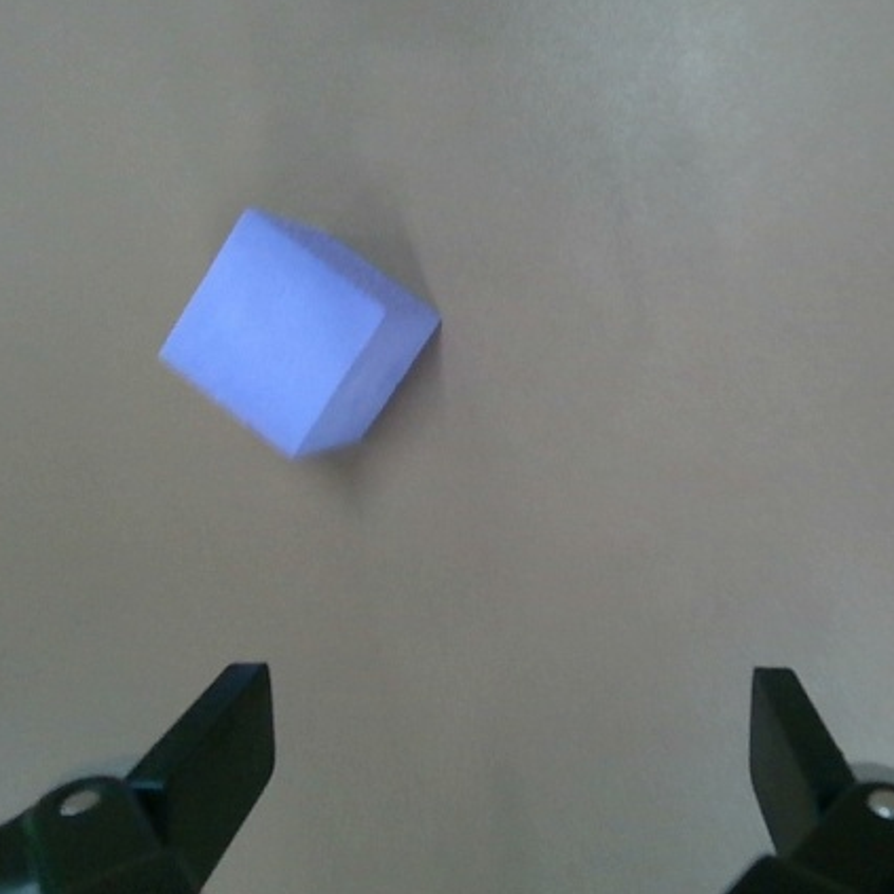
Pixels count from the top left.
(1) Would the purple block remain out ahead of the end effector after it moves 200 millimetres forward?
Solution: nope
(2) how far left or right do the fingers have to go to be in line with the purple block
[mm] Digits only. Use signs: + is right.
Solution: -77
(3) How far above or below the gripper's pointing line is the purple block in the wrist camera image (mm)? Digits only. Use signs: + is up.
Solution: 77
